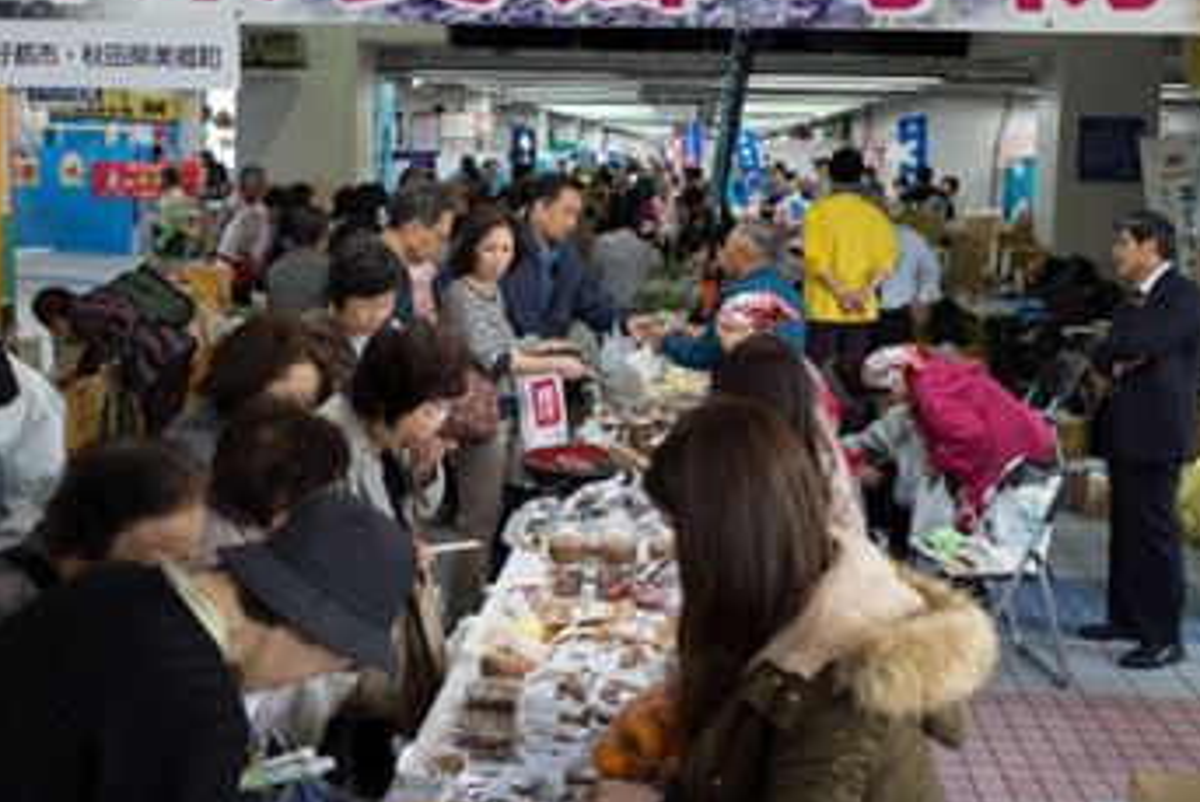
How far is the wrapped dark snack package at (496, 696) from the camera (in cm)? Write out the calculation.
Opposite edges: (465, 692), (520, 696)
Actual size ~ 12.1 cm
Size in the image = sqrt((520 - 465)**2 + (696 - 692)**2) = 55 px
Focal length ~ 1400 px
Distance from the camera = focal length * actual size / size in the image = 1400 * 12.1 / 55 = 308.0 cm
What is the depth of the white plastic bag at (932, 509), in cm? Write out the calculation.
Opposite edges: (925, 474), (919, 540)
Actual size ~ 26.0 cm
Size in the image = sqrt((925 - 919)**2 + (540 - 474)**2) = 66 px
Distance from the camera = focal length * actual size / size in the image = 1400 * 26.0 / 66 = 551.5 cm
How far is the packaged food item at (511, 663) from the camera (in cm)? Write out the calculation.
Opposite edges: (479, 660), (536, 665)
Actual size ~ 13.2 cm
Size in the image = sqrt((536 - 479)**2 + (665 - 660)**2) = 57 px
Distance from the camera = focal length * actual size / size in the image = 1400 * 13.2 / 57 = 324.2 cm
